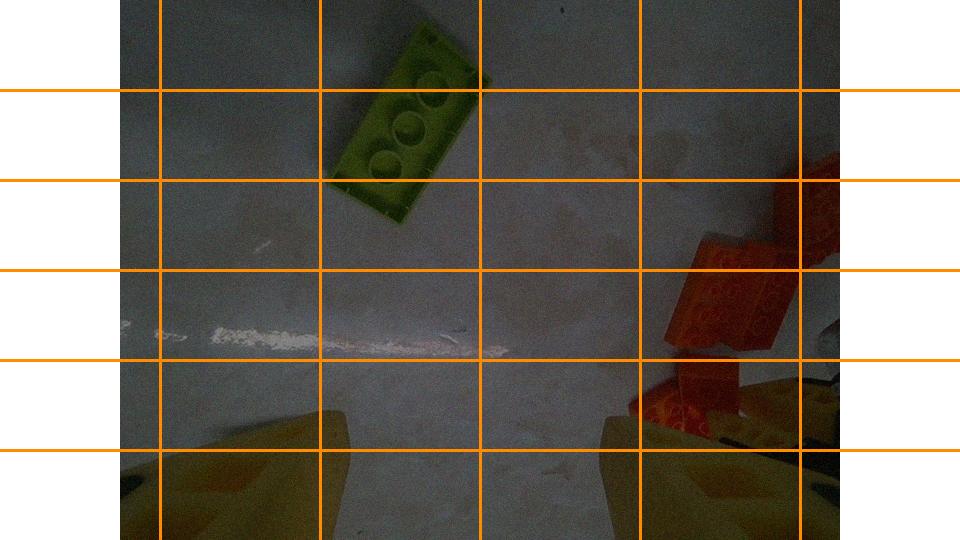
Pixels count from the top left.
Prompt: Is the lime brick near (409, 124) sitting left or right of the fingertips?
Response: left

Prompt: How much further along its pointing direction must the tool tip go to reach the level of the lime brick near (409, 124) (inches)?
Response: 3.8

